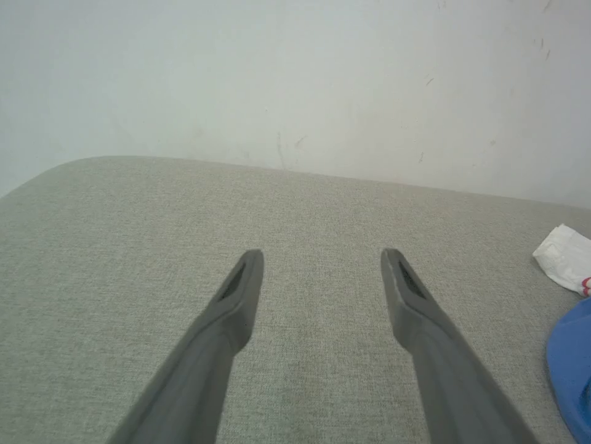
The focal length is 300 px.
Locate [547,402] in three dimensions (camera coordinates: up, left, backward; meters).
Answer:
(-0.108, -0.149, -0.161)

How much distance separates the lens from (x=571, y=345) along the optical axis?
0.558 feet

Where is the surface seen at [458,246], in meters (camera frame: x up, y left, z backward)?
(-0.025, -0.157, -0.278)

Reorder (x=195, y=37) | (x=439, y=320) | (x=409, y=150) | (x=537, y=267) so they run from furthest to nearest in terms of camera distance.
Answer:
1. (x=409, y=150)
2. (x=195, y=37)
3. (x=537, y=267)
4. (x=439, y=320)

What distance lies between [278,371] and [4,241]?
0.256m

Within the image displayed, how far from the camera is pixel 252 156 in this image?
22.35 inches

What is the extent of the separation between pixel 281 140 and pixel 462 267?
0.388 metres

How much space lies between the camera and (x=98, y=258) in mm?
247

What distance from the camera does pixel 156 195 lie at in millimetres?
331

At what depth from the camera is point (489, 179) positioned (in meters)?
0.556

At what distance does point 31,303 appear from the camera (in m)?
0.213

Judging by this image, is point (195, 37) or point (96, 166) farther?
point (195, 37)

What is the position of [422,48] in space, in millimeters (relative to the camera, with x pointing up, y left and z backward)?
(266, -193, -437)

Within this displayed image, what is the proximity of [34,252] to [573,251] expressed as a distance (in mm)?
481

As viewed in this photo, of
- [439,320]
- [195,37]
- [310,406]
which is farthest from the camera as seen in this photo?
[195,37]

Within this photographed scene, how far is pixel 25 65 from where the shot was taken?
1.641ft

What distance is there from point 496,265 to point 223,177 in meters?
0.308

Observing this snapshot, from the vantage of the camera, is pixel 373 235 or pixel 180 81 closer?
pixel 373 235

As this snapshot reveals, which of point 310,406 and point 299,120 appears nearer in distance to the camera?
point 310,406

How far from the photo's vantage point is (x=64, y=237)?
0.270m

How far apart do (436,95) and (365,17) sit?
168 mm

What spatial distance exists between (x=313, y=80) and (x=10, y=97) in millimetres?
504

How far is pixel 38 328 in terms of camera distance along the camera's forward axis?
0.650ft
